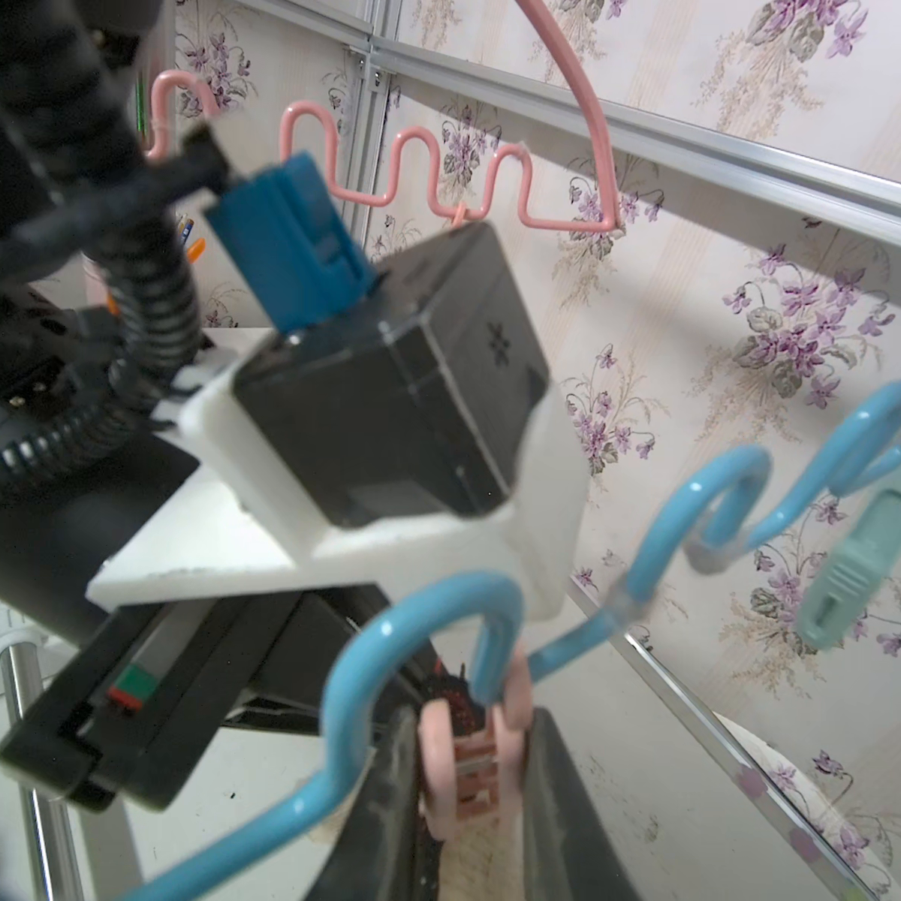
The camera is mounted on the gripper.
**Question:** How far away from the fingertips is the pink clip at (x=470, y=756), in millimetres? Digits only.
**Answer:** 13

